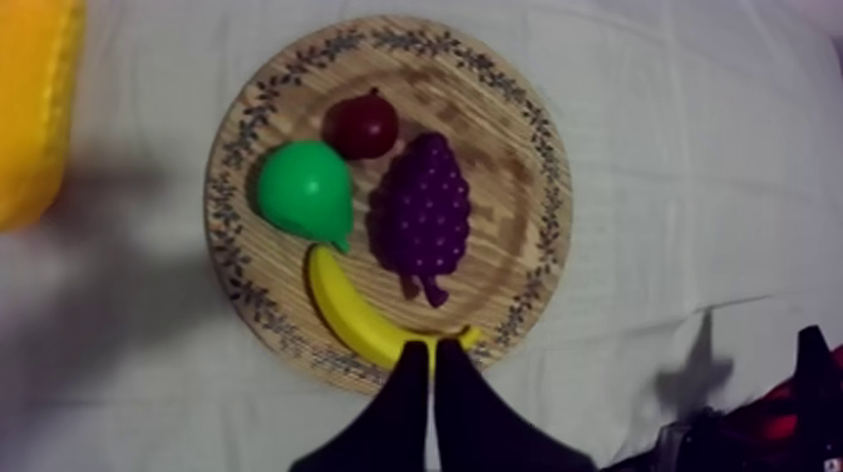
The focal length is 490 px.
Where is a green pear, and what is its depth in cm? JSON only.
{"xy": [306, 188], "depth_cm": 32.1}
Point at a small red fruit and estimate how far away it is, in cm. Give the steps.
Location: (361, 123)
Edges: (348, 99), (373, 158)
Size in pixels = √((373 − 348)² + (158 − 99)²) = 64 px
Real size ≈ 5.0 cm
Distance = focal length × real size / size in pixels = 490 × 5.0 / 64 = 38.3 cm
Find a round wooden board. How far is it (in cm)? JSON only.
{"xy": [513, 162], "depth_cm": 44.0}
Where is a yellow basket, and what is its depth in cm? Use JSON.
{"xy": [31, 113], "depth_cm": 20.8}
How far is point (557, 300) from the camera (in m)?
0.463
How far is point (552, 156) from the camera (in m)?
0.448
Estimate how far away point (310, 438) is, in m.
0.381
